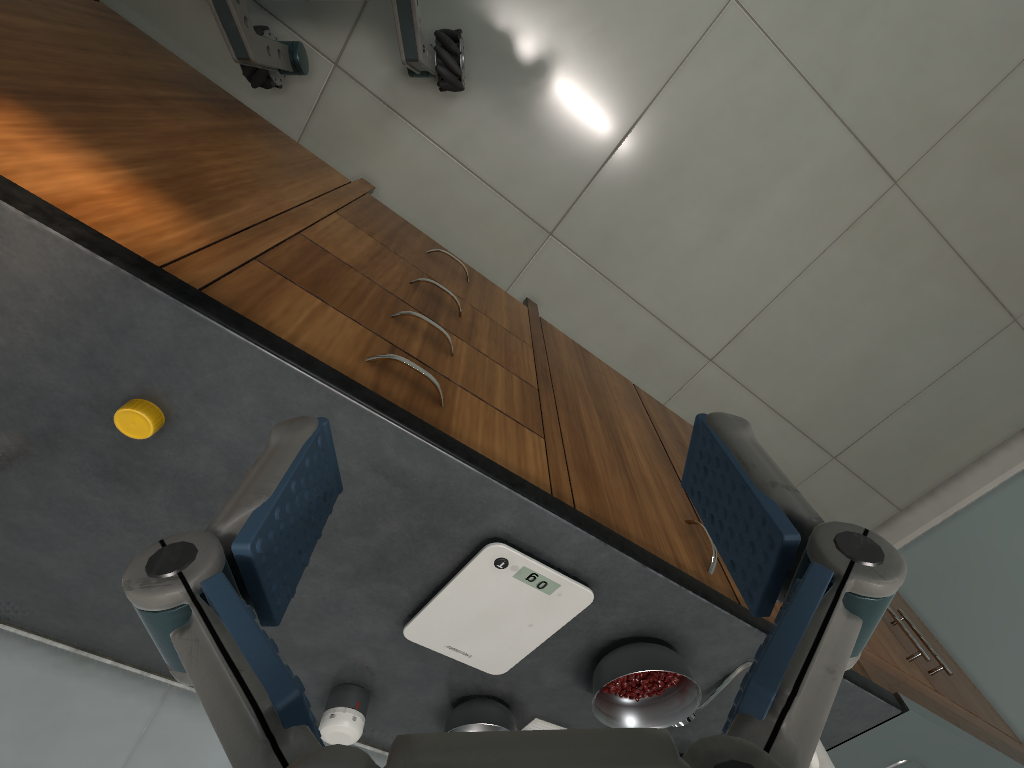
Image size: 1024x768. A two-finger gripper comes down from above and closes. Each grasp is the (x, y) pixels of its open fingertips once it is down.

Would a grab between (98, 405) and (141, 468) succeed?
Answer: No

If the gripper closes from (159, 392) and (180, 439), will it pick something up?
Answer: No

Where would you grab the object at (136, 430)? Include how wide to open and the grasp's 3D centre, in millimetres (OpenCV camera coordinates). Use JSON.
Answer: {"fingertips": [[116, 395], [169, 436]], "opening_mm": 61, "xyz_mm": [-376, 33, 499]}

